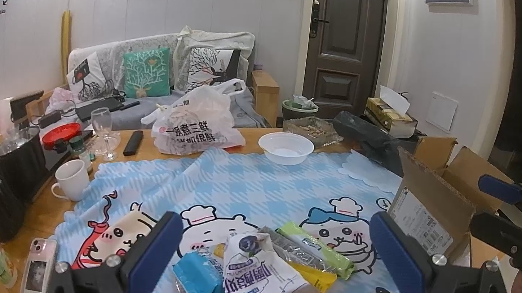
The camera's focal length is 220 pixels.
Question: Which of the green bar or the blue packet at pixel (198, 279) does not have the other one to its left, from the camera's view? Answer in JSON.
Answer: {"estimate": "the blue packet"}

Question: If I exchange the positions of the remote and the green bar, which way does the green bar travel in this photo, right or left? Answer in JSON.
Answer: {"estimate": "left"}

Question: Would you need to subtract from the remote's x-coordinate to reach the centre's x? Answer in JSON.
Answer: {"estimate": "no"}

Question: If you convert top-origin pixel y to y-up coordinates using y' = height - y, which has the smaller y', the remote or the white packet at pixel (262, 279)? Answer in JSON.
Answer: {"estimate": "the white packet"}

